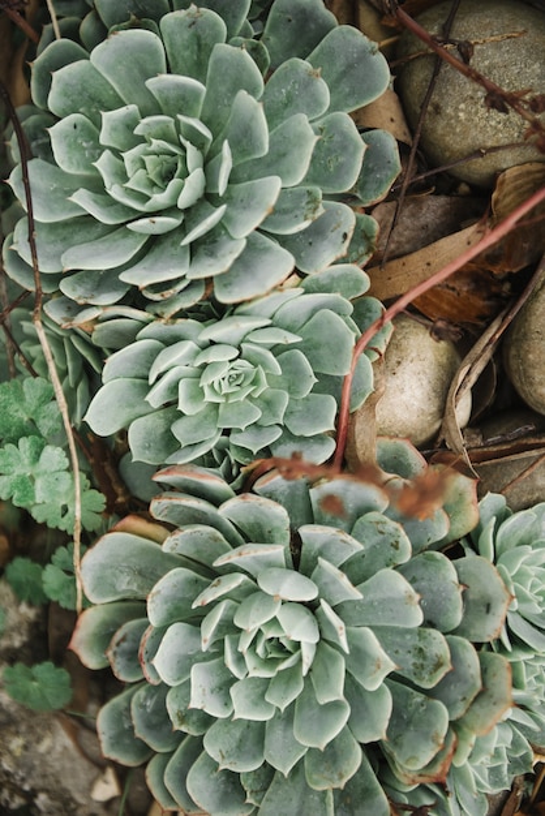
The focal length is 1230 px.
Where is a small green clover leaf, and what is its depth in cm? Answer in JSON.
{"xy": [61, 578], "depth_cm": 43.4}
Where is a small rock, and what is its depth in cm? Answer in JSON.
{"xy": [417, 383], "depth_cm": 42.5}
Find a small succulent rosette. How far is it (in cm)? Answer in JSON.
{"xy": [243, 377], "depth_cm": 38.9}
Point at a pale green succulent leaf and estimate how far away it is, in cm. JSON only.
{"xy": [124, 567], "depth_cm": 39.9}
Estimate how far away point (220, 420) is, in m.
0.393
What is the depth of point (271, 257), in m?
0.382
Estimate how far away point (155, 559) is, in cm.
40.0
